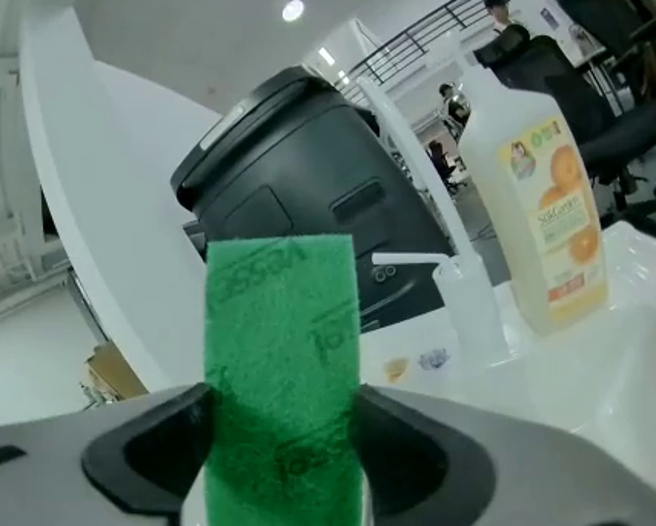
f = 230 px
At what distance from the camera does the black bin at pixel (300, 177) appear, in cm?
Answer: 49.7 centimetres or so.
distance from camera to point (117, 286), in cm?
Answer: Looks like 33.1 centimetres.
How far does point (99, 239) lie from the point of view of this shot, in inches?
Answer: Depth: 12.9 inches.
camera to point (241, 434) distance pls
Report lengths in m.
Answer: Depth: 0.086 metres.
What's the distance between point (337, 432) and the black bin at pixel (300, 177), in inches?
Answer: Looks like 19.2 inches.
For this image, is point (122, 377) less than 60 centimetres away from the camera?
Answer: no
